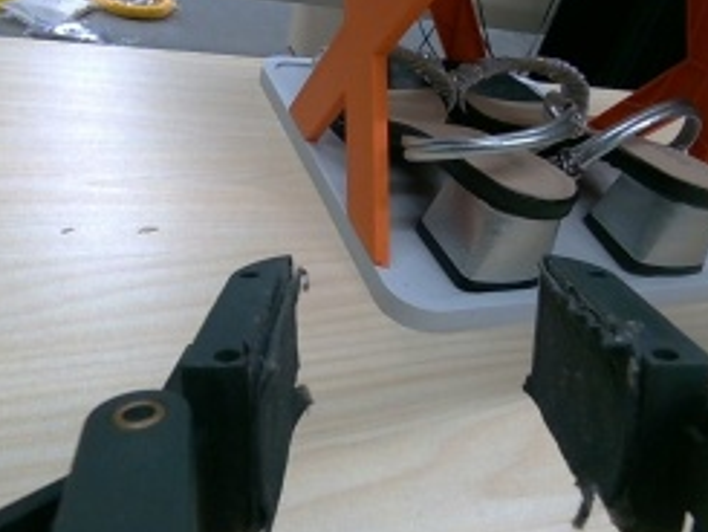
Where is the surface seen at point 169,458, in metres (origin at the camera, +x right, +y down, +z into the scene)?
(-0.018, 0.019, 0.063)

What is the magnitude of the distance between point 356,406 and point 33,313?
12.3 centimetres

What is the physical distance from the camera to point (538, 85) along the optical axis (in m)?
0.514

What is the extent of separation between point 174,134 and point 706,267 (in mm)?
305

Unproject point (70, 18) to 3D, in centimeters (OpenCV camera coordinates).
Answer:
(-88.9, -77.7, 197.3)

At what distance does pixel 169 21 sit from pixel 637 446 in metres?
2.366

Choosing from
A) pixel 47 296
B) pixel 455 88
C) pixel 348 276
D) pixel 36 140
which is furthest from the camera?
pixel 455 88

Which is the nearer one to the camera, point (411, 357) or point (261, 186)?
point (411, 357)

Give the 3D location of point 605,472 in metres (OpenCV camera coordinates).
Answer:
(0.032, 0.026, 0.079)

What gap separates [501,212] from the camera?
0.266m

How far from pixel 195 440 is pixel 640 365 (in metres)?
0.051

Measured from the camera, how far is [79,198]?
28.9 cm

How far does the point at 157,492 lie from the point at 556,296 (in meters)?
0.062

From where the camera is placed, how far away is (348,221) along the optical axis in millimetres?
304

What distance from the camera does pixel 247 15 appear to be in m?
2.376

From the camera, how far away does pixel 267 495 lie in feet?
0.262

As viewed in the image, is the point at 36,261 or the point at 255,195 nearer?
the point at 36,261

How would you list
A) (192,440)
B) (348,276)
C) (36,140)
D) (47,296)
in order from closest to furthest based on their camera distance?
(192,440), (47,296), (348,276), (36,140)

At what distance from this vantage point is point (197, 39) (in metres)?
2.110

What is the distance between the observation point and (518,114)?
1.342ft

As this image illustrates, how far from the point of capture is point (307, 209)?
32.2cm

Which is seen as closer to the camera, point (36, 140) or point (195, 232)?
point (195, 232)

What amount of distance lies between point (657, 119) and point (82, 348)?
0.276m
